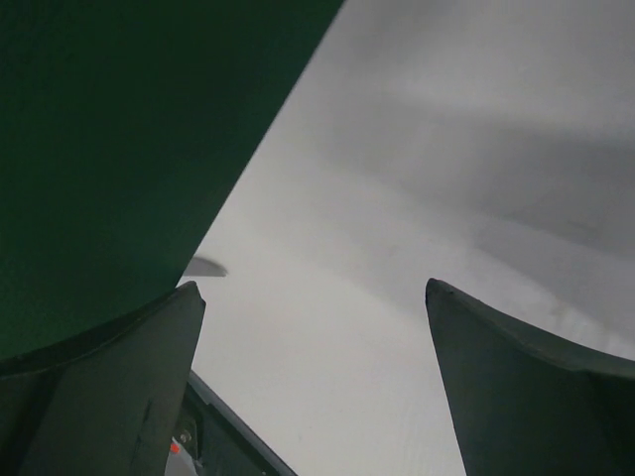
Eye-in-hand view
Which has the larger distance to the camera, point 346,225 or point 428,177?
The farther one is point 346,225.
Point 606,89 is it farther from camera than point 233,371? True or false?
false
Looking at this photo, what's the depth of point 357,15? No need to be exact.
Approximately 18 centimetres.
Give the depth of point 452,185 relative to the camera. No need to be exact.
The camera is 17 centimetres from point 452,185.
Please estimate how far point 452,185 lies from point 357,15. No need to be exact.
The distance is about 9 centimetres.
